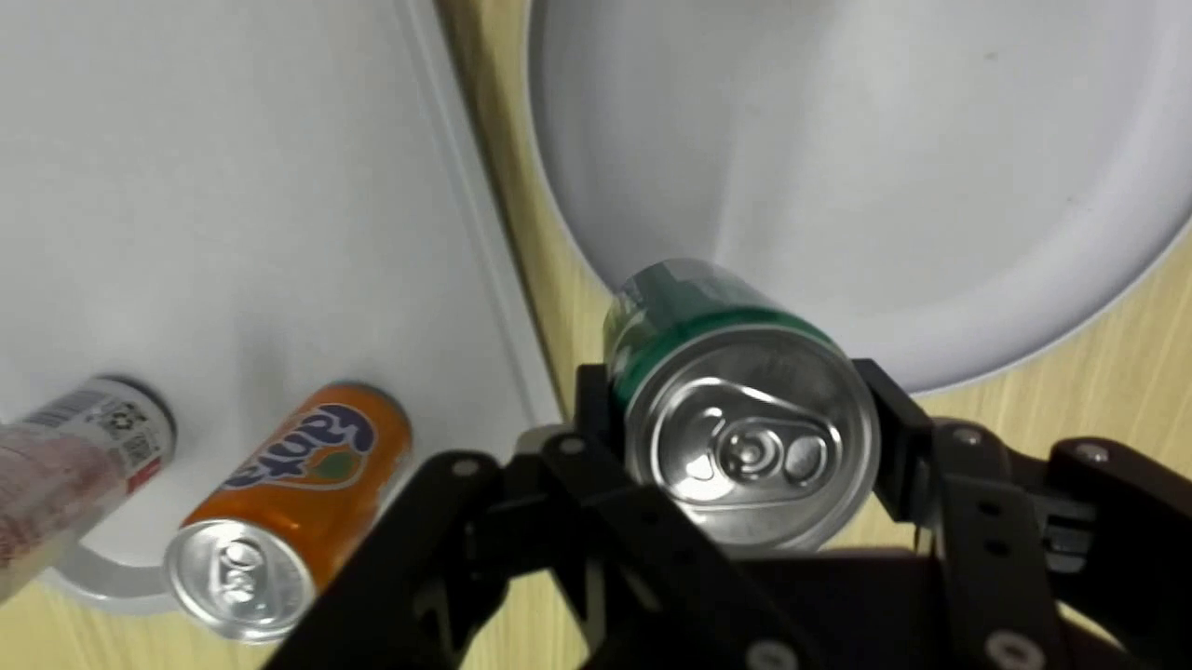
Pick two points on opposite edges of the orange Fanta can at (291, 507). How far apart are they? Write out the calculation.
True size ≈ 11.4 cm
Endpoints: (200, 620), (385, 394)
Apparent size = √((385 − 200)² + (620 − 394)²) = 292 px
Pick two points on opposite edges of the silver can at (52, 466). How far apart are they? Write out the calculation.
True size ≈ 5.4 cm
Endpoints: (15, 421), (99, 523)
Apparent size = √((99 − 15)² + (523 − 421)²) = 132 px
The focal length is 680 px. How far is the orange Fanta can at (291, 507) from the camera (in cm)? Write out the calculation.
Distance = focal length × true size / apparent size = 680 × 11.4 / 292 = 26.5 cm
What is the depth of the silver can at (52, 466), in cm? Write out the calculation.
Distance = focal length × true size / apparent size = 680 × 5.4 / 132 = 27.8 cm
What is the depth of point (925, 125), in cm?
26.6
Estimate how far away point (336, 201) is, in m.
0.29
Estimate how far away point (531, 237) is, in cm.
29.6
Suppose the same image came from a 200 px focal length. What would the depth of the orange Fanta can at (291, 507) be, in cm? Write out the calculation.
Distance = focal length × true size / apparent size = 200 × 11.4 / 292 = 7.8 cm
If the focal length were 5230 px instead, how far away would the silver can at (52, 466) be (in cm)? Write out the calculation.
Distance = focal length × true size / apparent size = 5230 × 5.4 / 132 = 214.0 cm
